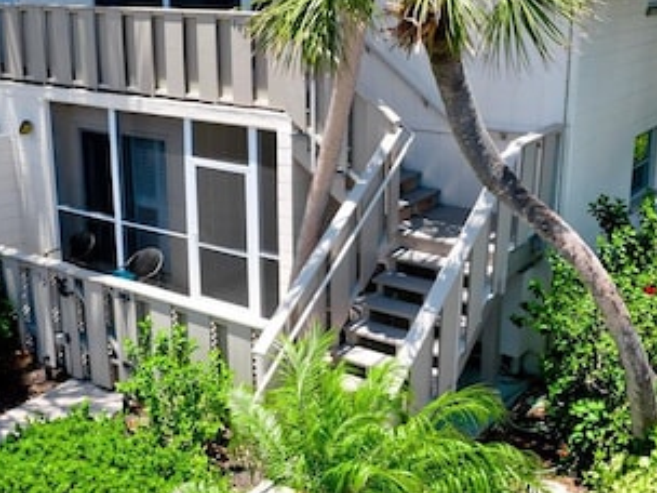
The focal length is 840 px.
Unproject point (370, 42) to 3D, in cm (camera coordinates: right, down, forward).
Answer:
(56, -270, 1102)

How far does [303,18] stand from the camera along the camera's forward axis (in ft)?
19.2

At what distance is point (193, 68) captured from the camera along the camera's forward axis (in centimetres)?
1051

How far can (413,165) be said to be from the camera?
1122 cm

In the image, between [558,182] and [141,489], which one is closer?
[141,489]

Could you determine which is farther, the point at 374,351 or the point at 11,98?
the point at 11,98

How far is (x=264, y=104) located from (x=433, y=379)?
159 inches

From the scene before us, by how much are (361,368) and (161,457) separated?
2.69 metres

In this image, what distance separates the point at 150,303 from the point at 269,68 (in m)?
3.13

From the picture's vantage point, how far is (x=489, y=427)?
8954 millimetres

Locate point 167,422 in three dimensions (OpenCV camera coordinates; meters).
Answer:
(-1.36, 1.48, 7.14)

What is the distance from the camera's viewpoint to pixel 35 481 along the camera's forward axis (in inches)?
236

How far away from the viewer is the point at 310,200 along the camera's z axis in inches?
341

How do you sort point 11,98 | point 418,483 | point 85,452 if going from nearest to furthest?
point 418,483, point 85,452, point 11,98

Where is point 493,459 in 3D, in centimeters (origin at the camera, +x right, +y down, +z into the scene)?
(109, 141, 566)

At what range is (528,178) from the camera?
9.44m

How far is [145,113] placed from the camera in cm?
1139

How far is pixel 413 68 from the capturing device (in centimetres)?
1097

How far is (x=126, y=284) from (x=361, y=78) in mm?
4317

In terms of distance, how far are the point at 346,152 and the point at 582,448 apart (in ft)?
13.8

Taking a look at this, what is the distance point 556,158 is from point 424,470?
5.76 meters

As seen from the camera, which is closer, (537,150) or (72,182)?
(537,150)

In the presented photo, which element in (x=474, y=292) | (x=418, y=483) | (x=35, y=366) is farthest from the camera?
(x=35, y=366)
